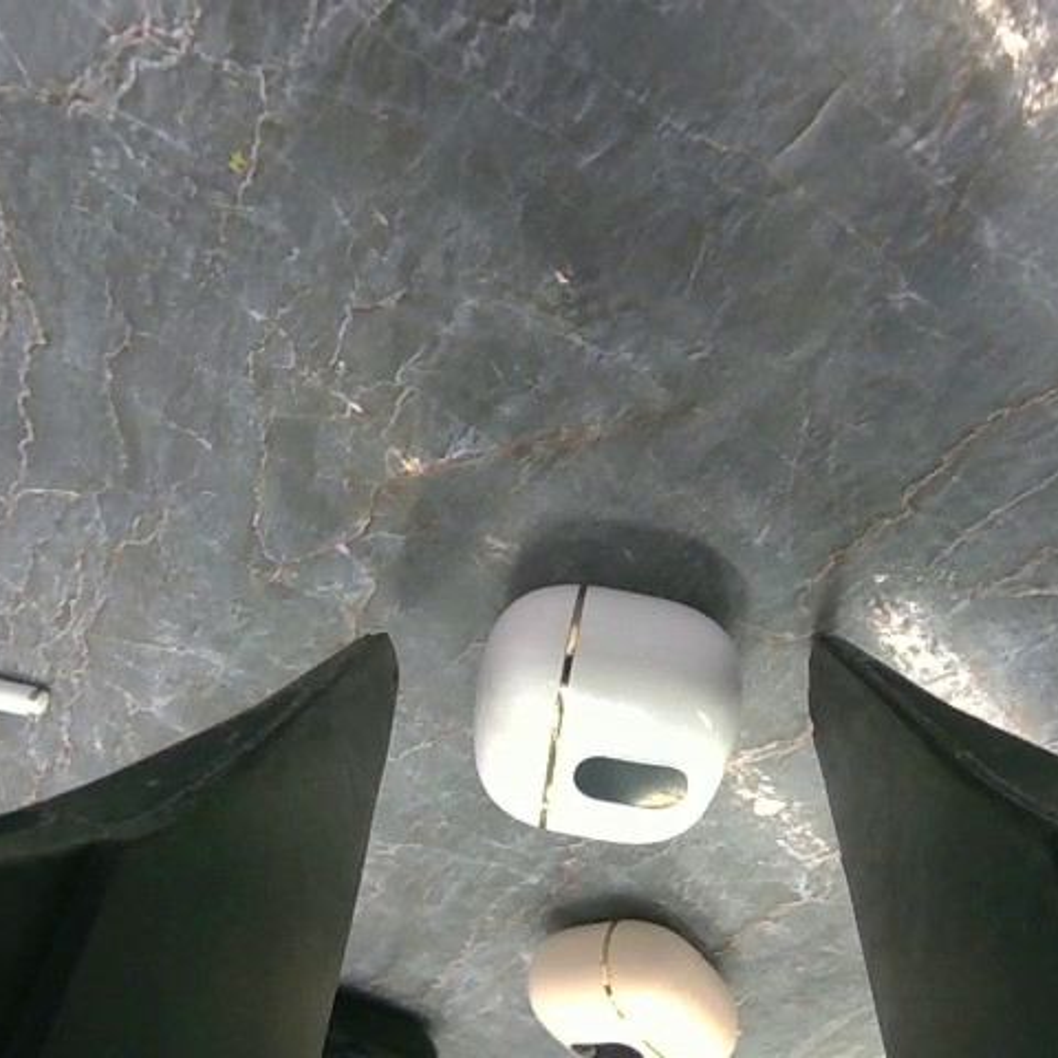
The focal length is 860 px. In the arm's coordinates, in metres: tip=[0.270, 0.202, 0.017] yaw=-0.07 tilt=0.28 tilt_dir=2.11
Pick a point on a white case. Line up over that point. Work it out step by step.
White case: pixel (607, 715)
Going straight down, the gripper lands at: (602, 650)
Error right in the image: about 0.003 m
Error up in the image: about 0.001 m
Image right, in the arm's axes = (cos(yaw), sin(yaw)) = (cos(-0.07), sin(-0.07)) = (0.998, -0.070)
Image up, in the arm's axes = (-sin(yaw), cos(yaw)) = (0.070, 0.998)
Move = error right * image right + error up * image up = 0.003 * (0.998, -0.070) + 0.001 * (0.070, 0.998) = (0.003, 0.001) m
Target = tip + move = (0.270, 0.202) + (0.003, 0.001) = (0.273, 0.203) m
Distance to move = sqrt(0.003^2 + 0.001^2) = 0.003 m
Lined up already (within 0.02 m)? 0.003 < 0.02, so yes
